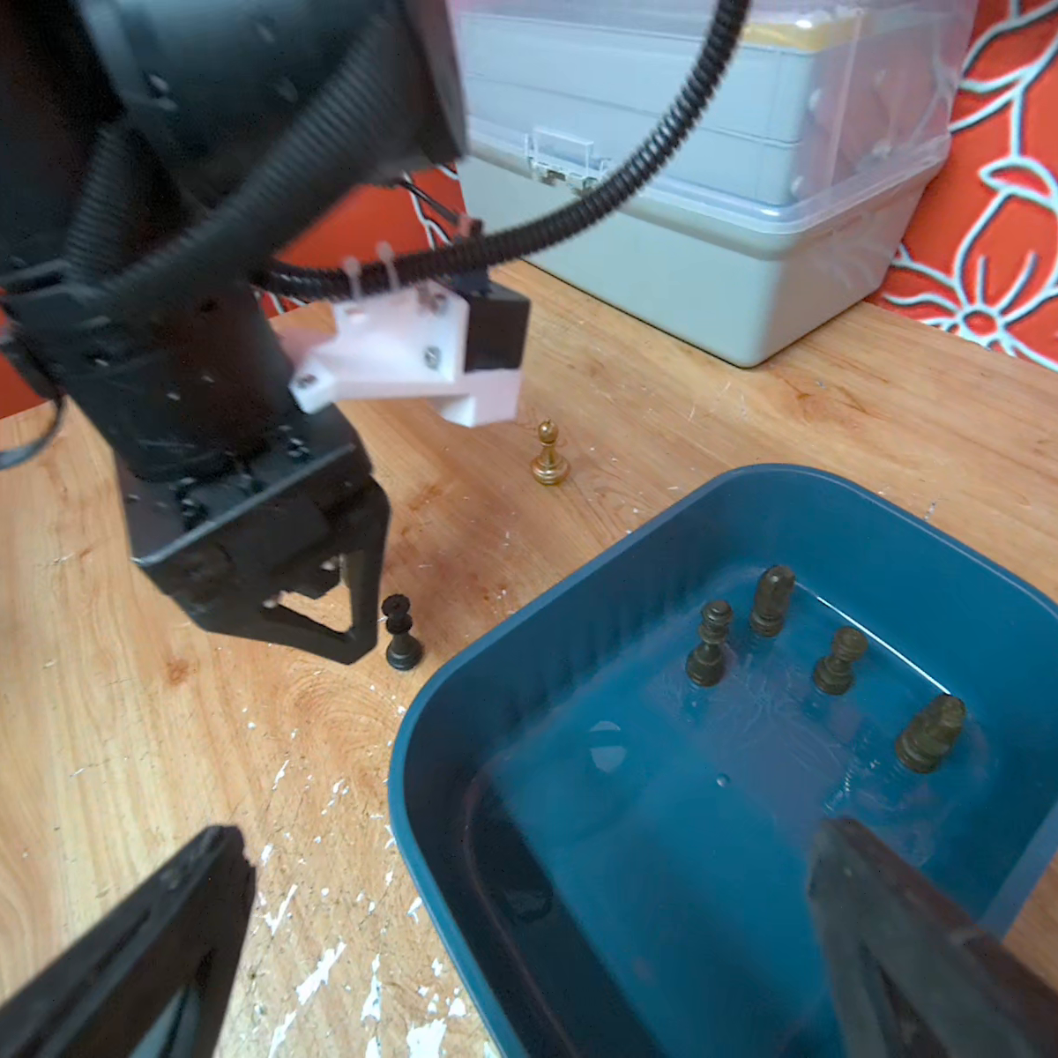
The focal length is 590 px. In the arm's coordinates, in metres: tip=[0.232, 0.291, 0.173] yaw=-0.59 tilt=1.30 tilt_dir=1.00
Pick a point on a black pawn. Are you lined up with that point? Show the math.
Black pawn: at (397, 607)
Spot straight below the gripper: (558, 1047)
Error right in the image ≈ -0.073 m
Error up in the image ≈ 0.149 m
Image right, in the arm's axes = (cos(yaw), sin(yaw)) = (cos(-0.59), sin(-0.59)) = (0.831, -0.556)
Image up, in the arm's axes = (-sin(yaw), cos(yaw)) = (0.556, 0.831)
Move = error right · image right + error up · image up = -0.073 · (0.831, -0.556) + 0.149 · (0.556, 0.831) = (0.022, 0.164) m
Goal = tip + move = (0.232, 0.291) + (0.022, 0.164) = (0.254, 0.455) m
Length of the move = √(0.022² + 0.164²) = 0.165 m
Lined up (within 0.02 m)? 0.165 ≥ 0.02, so no
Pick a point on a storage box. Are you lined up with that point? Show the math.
Storage box: at (755, 240)
Spot straight below the gripper: (558, 1047)
Error right in the image ≈ 0.147 m
Error up in the image ≈ 0.380 m
Image right, in the arm's axes = (cos(yaw), sin(yaw)) = (cos(-0.59), sin(-0.59)) = (0.831, -0.556)
Image up, in the arm's axes = (-sin(yaw), cos(yaw)) = (0.556, 0.831)
Move = error right · image right + error up · image up = 0.147 · (0.831, -0.556) + 0.380 · (0.556, 0.831) = (0.333, 0.234) m
Goal = tip + move = (0.232, 0.291) + (0.333, 0.234) = (0.565, 0.525) m
Length of the move = √(0.333² + 0.234²) = 0.407 m
Lined up (within 0.02 m)? 0.407 ≥ 0.02, so no
